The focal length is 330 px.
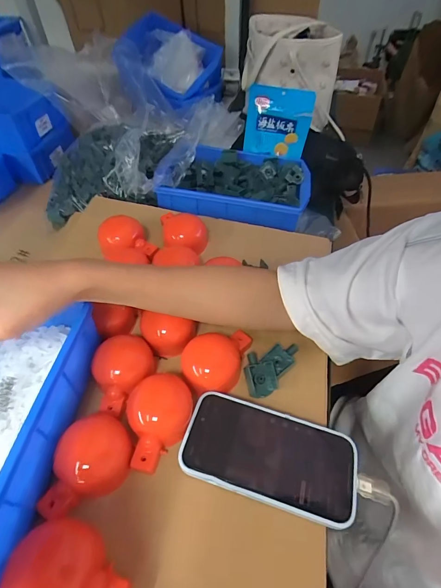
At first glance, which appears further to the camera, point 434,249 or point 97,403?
point 97,403

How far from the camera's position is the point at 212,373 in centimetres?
32.4

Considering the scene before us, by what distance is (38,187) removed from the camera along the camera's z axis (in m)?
0.704

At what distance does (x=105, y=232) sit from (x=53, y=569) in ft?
1.141

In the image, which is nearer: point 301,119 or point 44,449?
point 44,449

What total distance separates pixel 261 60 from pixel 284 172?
0.387 m

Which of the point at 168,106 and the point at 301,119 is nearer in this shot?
the point at 301,119

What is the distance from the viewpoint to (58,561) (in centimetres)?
22.7

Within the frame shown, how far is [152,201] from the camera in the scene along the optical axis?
0.535 meters

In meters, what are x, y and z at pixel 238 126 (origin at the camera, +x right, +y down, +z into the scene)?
(0.041, -0.376, 0.731)

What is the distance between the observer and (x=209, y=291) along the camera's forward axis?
12.23 inches

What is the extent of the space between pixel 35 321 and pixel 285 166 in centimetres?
46.8

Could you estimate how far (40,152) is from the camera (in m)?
0.675

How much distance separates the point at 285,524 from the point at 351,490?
62mm

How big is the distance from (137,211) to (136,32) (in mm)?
609

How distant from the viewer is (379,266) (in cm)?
26.9

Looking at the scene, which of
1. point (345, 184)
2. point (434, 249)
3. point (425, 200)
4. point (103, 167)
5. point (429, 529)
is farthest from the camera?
point (425, 200)

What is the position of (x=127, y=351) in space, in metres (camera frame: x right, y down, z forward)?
(-0.095, 0.059, 0.332)

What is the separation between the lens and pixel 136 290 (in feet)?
0.972

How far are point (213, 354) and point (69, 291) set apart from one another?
14.8cm

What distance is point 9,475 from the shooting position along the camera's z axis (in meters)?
0.233

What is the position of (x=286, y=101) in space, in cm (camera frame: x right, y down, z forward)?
(11.5, -33.5, 56.7)

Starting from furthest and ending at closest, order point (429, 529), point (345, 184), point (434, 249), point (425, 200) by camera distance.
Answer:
1. point (425, 200)
2. point (345, 184)
3. point (429, 529)
4. point (434, 249)
